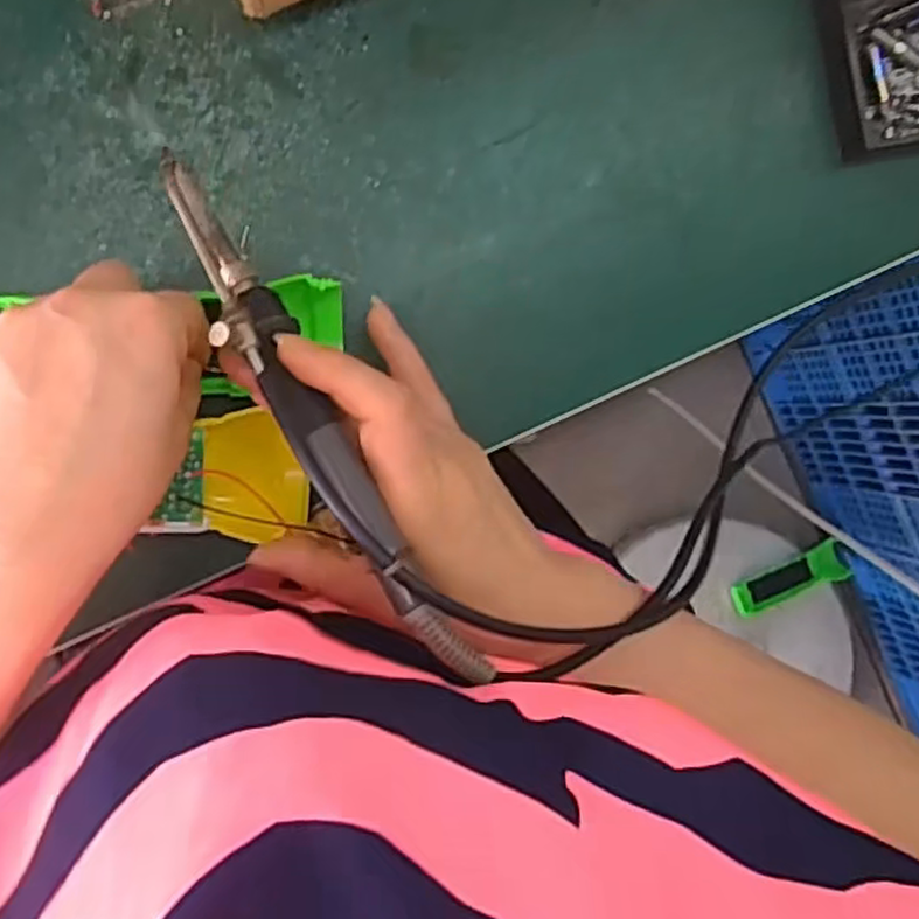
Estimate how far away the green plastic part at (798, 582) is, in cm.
109.4
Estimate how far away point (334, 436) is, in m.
0.264
